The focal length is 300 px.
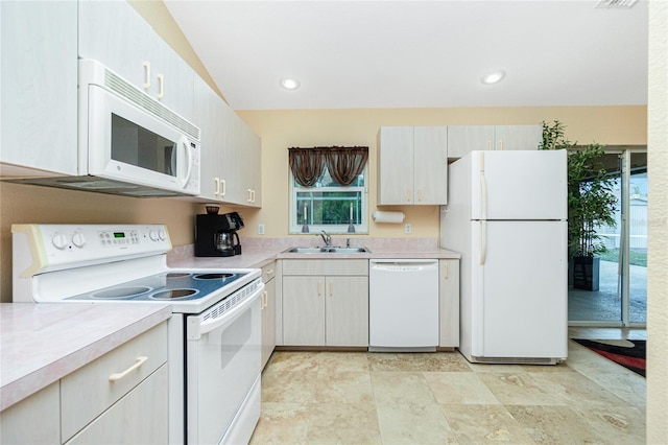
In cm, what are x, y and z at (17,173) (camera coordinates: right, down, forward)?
(-109, -17, 103)

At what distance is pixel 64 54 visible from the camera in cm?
98

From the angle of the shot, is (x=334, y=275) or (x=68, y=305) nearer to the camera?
(x=68, y=305)

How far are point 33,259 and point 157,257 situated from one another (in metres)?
0.66

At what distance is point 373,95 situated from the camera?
3152mm

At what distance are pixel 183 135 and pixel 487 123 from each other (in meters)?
3.04

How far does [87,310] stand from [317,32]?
2.48 metres

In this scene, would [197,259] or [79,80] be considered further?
[197,259]

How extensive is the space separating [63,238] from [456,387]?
8.10 feet

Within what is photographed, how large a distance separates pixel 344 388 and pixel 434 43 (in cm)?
285

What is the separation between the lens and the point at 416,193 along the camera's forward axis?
9.83ft

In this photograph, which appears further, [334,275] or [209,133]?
[334,275]

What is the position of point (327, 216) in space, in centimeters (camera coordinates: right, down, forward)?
(-8, -6, 340)

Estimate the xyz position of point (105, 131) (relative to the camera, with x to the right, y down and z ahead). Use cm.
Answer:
(-82, -33, 108)

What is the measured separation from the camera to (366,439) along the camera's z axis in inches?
65.4

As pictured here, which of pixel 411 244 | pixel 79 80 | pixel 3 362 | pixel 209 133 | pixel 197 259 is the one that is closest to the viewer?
pixel 3 362

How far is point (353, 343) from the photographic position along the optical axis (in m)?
2.72

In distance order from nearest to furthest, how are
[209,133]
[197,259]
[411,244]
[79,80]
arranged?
[79,80] → [209,133] → [197,259] → [411,244]

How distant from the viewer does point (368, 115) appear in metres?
3.32

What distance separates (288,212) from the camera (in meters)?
3.37

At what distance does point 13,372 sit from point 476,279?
8.61 feet

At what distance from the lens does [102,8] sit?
1150 millimetres

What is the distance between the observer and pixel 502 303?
8.11ft
